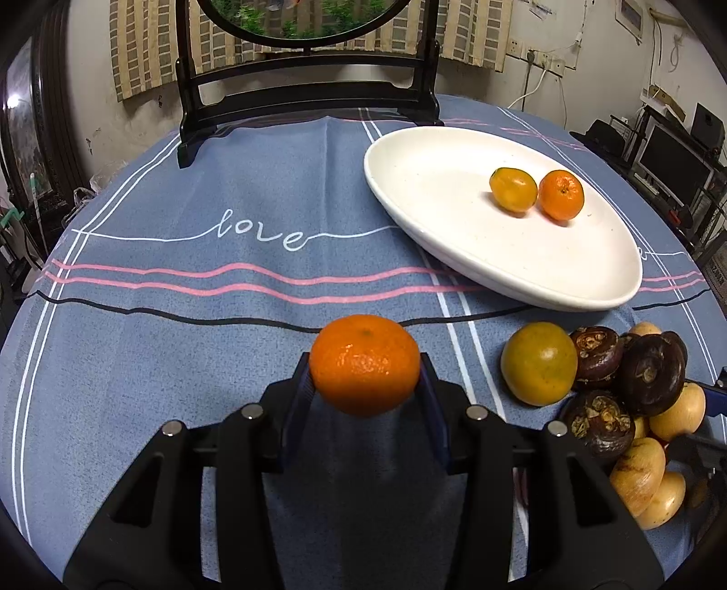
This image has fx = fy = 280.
The blue tablecloth located at (181, 345) sits 12.0 cm from the camera.
The tangerine located at (364, 364) sits 9.4 cm from the camera.
The greenish-orange citrus located at (539, 363) sits 9.9 cm from the camera.
The white plate located at (454, 254) sits 12.9 cm from the camera.
The spot at (209, 346) sits 12.2 cm from the camera.
The spot at (393, 370) sits 9.5 cm from the camera.
The spot at (369, 423) lies at roughly 10.8 cm from the camera.
From the viewpoint of this photo, the spot at (340, 470) is 9.4 cm away.
